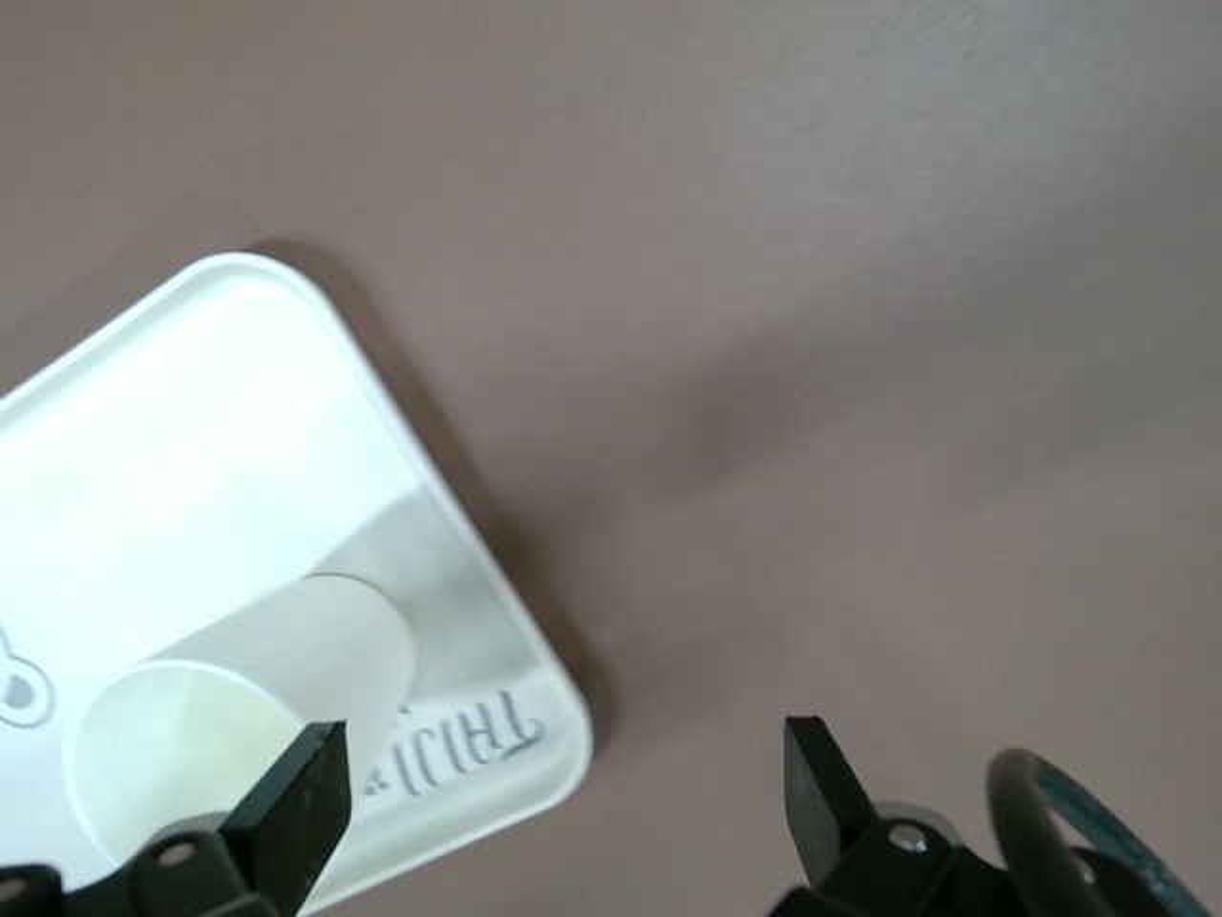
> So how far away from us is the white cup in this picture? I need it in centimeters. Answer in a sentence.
Relative to the camera, the white cup sits at a depth of 22.4 centimeters.
